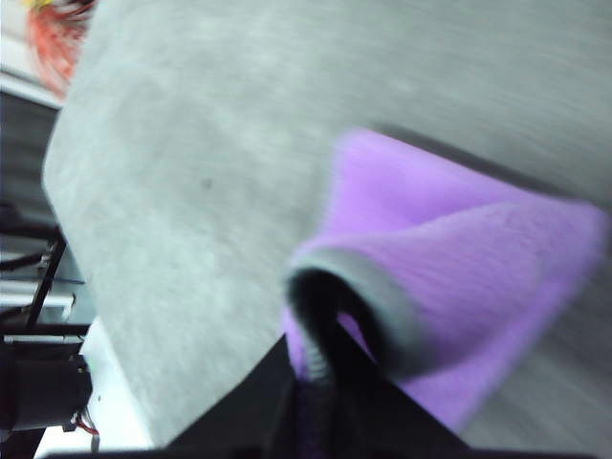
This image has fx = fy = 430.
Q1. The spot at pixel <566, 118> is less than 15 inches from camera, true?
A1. Yes

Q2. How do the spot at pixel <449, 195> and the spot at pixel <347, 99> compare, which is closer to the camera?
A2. The spot at pixel <449, 195> is in front.

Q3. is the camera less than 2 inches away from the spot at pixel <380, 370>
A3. No

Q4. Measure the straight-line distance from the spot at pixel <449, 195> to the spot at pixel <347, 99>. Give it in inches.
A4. Somewhere around 4.0 inches.

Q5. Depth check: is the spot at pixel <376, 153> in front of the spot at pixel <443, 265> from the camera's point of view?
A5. No

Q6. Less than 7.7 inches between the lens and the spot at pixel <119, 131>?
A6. No

